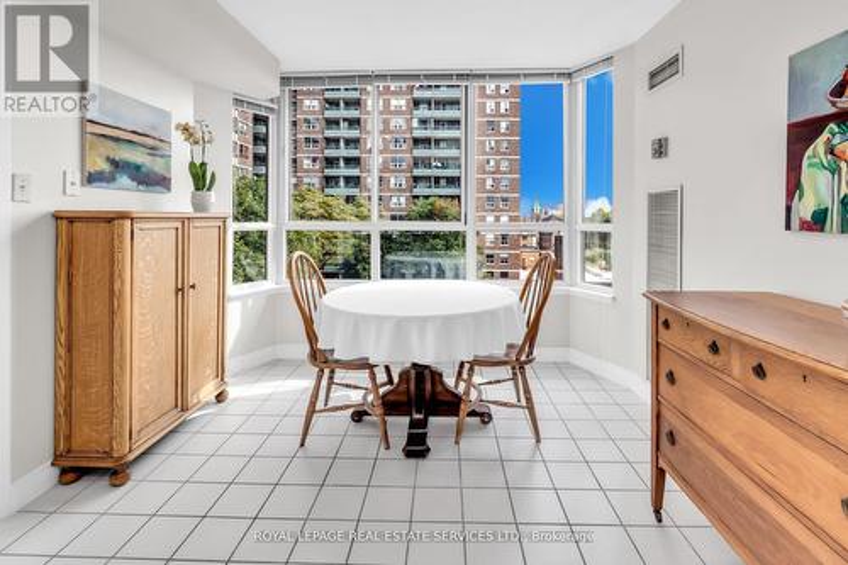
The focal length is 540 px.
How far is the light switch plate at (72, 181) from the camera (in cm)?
247.9
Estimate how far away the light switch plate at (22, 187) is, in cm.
217.6
